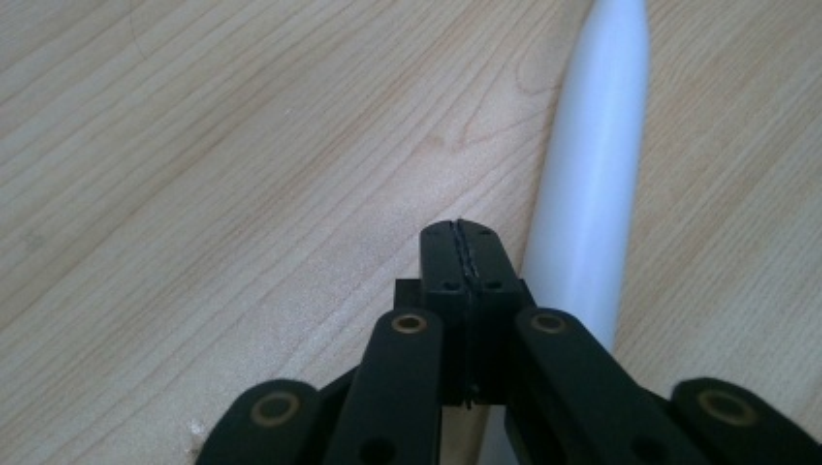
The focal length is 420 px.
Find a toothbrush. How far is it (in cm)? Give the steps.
Position in the image: (580, 221)
Edges: (545, 163), (635, 176)
Size in pixels = sqrt((635 - 545)**2 + (176 - 163)**2) = 91 px
Real size ~ 2.5 cm
Distance = focal length * real size / size in pixels = 420 * 2.5 / 91 = 11.5 cm
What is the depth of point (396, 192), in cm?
13.2
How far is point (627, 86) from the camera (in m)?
0.122
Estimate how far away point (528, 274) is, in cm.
11.3
